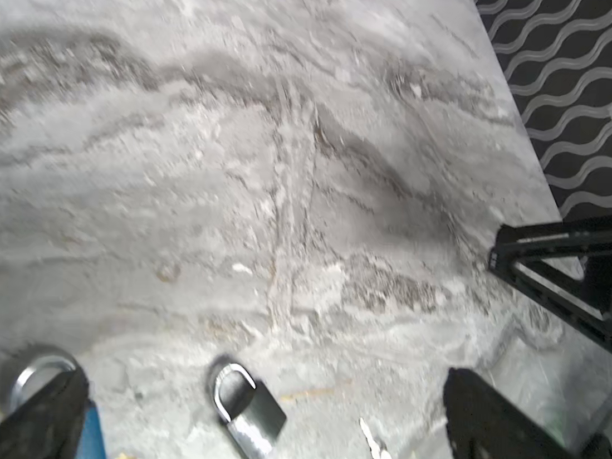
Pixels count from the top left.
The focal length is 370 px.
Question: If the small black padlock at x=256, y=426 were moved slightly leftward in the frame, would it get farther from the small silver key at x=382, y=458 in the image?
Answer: yes

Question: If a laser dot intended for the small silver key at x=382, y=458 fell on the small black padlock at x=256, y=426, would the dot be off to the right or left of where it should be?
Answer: left

